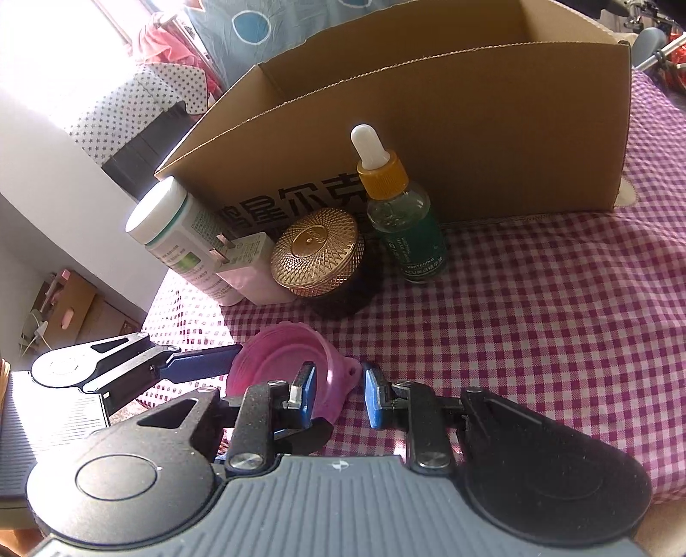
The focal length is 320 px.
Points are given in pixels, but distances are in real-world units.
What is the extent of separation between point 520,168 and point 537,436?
0.134m

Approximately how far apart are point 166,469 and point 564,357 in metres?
0.154

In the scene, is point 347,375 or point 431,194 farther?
point 431,194

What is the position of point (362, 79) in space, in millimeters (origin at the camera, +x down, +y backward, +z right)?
(-92, -117, 9)

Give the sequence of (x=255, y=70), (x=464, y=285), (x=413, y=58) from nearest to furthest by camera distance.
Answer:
(x=464, y=285)
(x=413, y=58)
(x=255, y=70)

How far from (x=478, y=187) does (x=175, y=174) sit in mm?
194

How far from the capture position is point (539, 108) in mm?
104

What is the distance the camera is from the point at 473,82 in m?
0.105

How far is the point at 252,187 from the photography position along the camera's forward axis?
7.71 inches

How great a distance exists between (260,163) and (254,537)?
0.597 ft

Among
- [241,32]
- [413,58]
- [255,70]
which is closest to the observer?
[413,58]

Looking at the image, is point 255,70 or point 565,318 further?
point 255,70

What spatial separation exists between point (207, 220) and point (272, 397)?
155mm

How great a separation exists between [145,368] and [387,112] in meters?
0.175

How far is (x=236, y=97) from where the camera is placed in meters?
0.262

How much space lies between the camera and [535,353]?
0.420 ft

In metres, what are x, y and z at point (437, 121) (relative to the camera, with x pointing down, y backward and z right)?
(-0.078, -0.128, 0.045)

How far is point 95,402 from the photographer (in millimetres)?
102

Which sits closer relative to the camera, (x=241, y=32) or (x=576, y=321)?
(x=576, y=321)

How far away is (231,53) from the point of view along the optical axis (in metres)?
1.234

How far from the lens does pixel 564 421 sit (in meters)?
0.106

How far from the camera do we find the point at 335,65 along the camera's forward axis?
0.916 feet

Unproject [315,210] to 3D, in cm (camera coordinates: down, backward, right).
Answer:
(-5.4, -20.6, -1.6)
